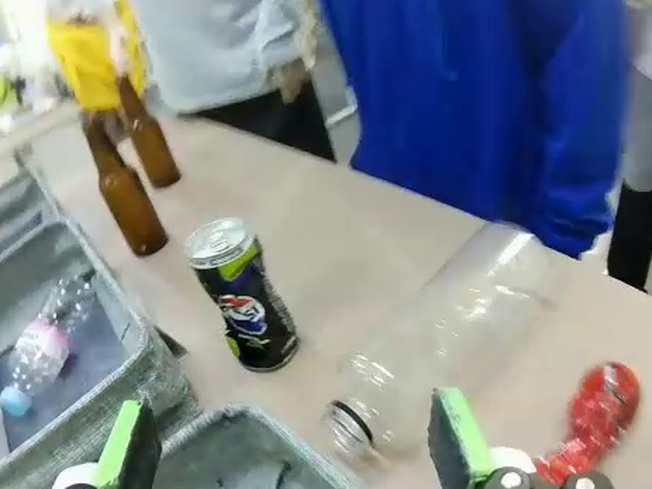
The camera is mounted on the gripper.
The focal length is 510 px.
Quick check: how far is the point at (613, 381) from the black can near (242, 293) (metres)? 0.287 m
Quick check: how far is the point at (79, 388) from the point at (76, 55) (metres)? 2.005 m
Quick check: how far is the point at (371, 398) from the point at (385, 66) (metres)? 0.418 m
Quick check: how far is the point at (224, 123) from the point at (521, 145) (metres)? 0.650 m
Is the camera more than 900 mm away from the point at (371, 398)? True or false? false
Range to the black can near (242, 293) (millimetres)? 399 mm
